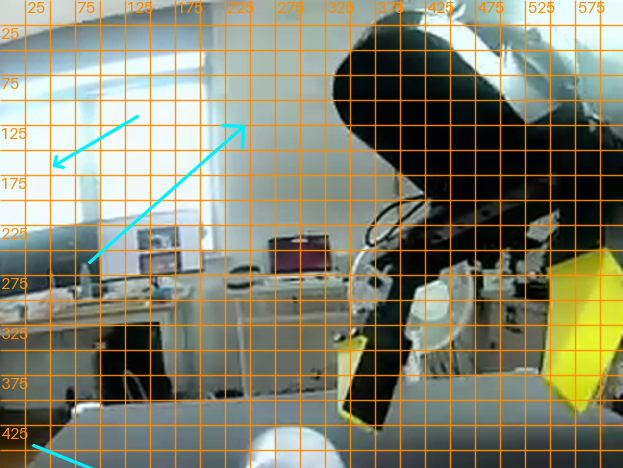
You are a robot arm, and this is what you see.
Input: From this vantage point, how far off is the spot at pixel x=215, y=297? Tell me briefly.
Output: The depth of the spot at pixel x=215, y=297 is 8.5 ft.
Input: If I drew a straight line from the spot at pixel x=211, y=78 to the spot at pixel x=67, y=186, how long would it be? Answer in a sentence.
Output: The spot at pixel x=211, y=78 and the spot at pixel x=67, y=186 are 3.5 ft apart.
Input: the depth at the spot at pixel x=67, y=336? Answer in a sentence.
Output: As far as I can tell, the spot at pixel x=67, y=336 is 8.2 ft from the camera.
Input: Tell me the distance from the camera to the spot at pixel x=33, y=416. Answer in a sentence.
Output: In camera coordinates, the spot at pixel x=33, y=416 has a depth of 8.1 ft.
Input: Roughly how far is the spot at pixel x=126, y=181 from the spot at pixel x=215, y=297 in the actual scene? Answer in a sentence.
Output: Taking depth into account, the spot at pixel x=126, y=181 and the spot at pixel x=215, y=297 are 3.0 ft apart.
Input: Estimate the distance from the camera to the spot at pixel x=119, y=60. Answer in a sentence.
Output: Looking through the camera, the spot at pixel x=119, y=60 is about 8.8 ft away.
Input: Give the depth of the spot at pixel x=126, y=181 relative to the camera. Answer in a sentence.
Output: The z-distance from the camera to the spot at pixel x=126, y=181 is 9.0 ft.
